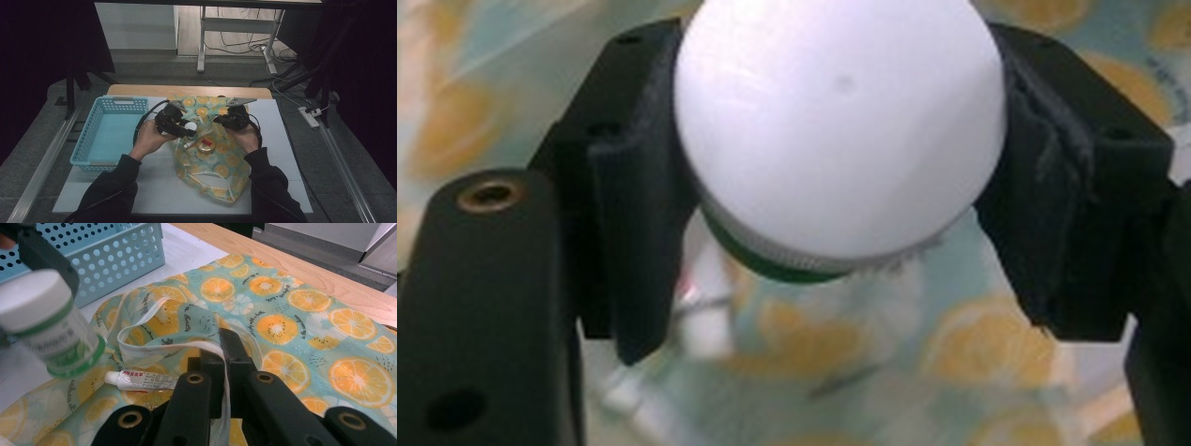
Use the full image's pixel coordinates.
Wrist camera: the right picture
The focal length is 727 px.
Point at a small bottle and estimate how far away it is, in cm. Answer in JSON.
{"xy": [838, 101], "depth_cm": 8.0}
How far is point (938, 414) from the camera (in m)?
0.18
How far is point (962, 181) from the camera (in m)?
0.08
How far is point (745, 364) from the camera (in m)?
0.19
